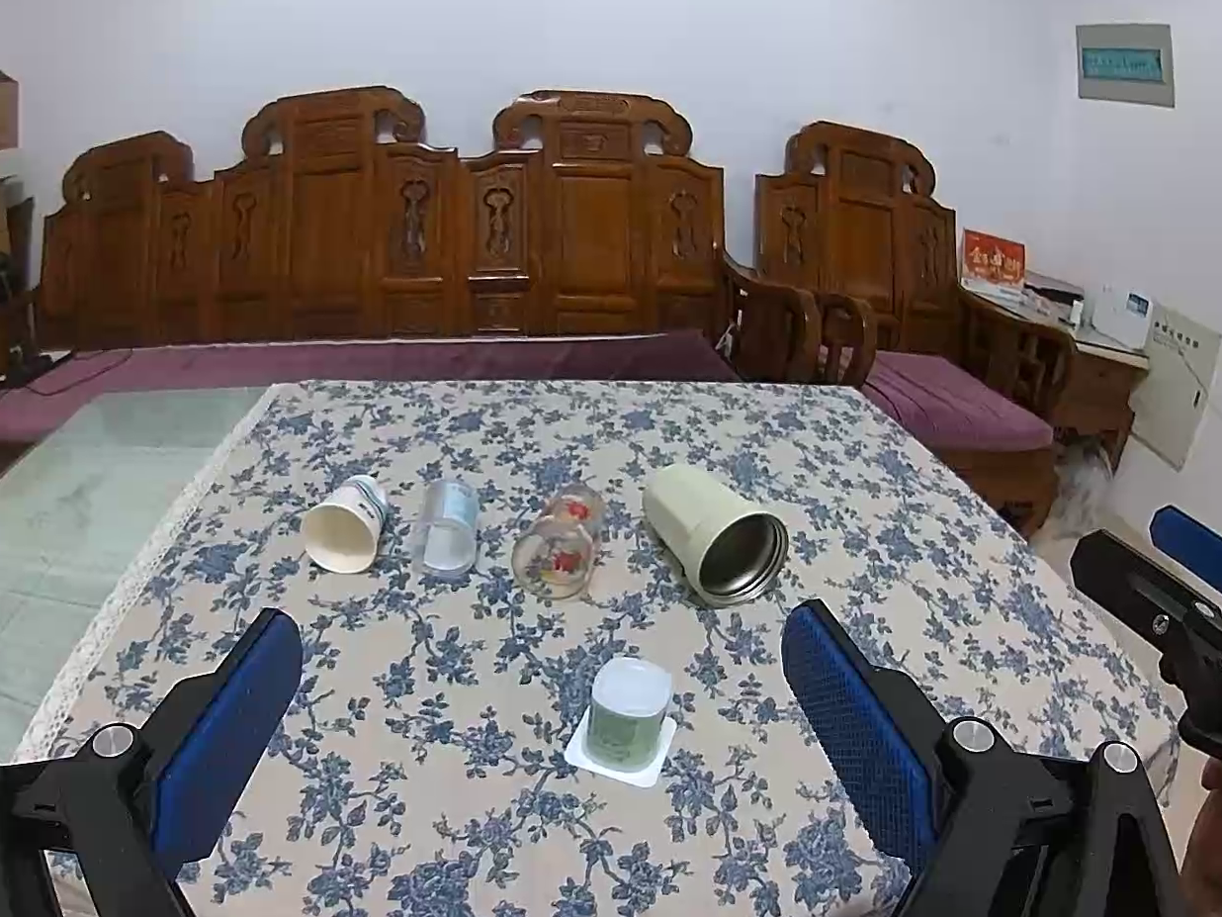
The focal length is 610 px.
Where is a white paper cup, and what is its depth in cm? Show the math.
Position in the image: (344, 524)
Edges: (326, 499), (374, 557)
Span in the image = sqrt((374 - 326)^2 + (557 - 499)^2) = 75 px
Physical span ≈ 6.6 cm
Depth = focal length * physical span / span in the image = 610 * 6.6 / 75 = 53.7 cm
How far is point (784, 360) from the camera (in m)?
1.115
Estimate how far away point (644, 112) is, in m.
1.431
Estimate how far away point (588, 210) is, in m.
1.506
